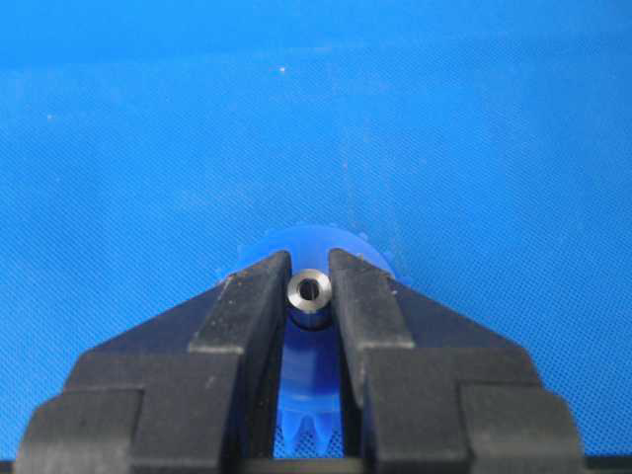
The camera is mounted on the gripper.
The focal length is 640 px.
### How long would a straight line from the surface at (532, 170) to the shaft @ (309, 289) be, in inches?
4.6 in

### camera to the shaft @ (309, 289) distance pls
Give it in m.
0.155 m

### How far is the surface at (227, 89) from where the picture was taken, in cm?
24.5 cm

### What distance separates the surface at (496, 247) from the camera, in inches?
8.6 in

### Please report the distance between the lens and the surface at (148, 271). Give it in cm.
21.5 cm

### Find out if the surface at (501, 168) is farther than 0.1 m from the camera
Yes

